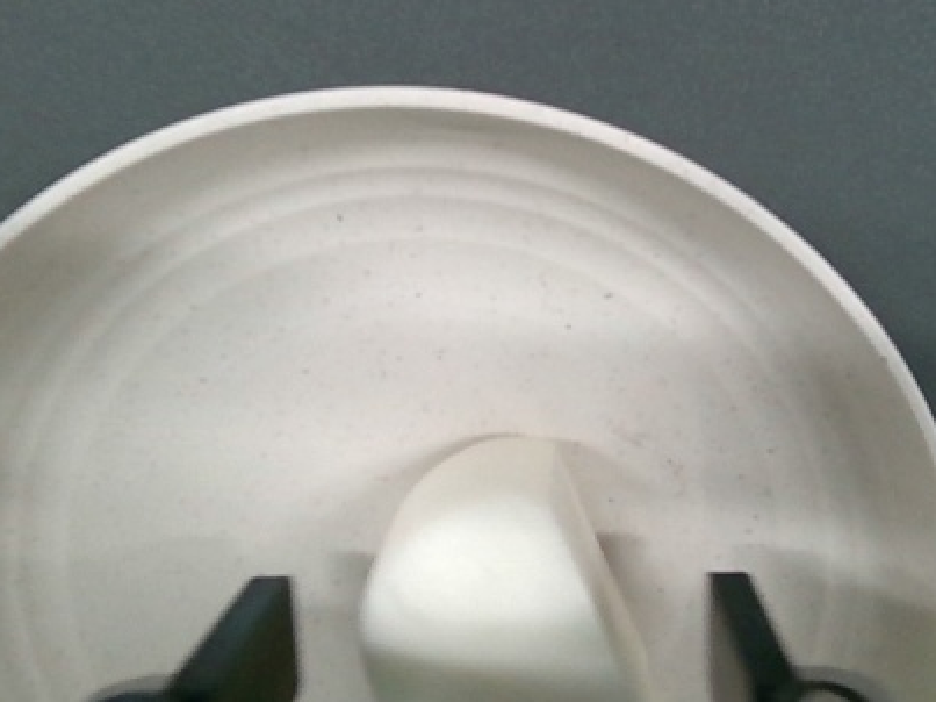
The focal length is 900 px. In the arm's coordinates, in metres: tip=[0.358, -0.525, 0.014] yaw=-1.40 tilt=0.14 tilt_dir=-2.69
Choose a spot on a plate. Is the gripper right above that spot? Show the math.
Plate: pixel (184, 384)
Going straight down, the gripper lands at: (503, 648)
Gap right in the image ≈ -0.057 m
Gap up in the image ≈ 0.048 m
Image right, in the arm's axes = (cos(yaw), sin(yaw)) = (cos(-1.40), sin(-1.40)) = (0.170, -0.985)
Image up, in the arm's axes = (-sin(yaw), cos(yaw)) = (0.985, 0.170)
Move = gap right × image right + gap up × image up = -0.057 × (0.170, -0.985) + 0.048 × (0.985, 0.170) = (0.038, 0.064) m
New position = tip + move = (0.358, -0.525) + (0.038, 0.064) = (0.396, -0.461) m
Length of the move = √(0.038² + 0.064²) = 0.074 m
Lined up (within 0.02 m)? 0.074 ≥ 0.02, so no
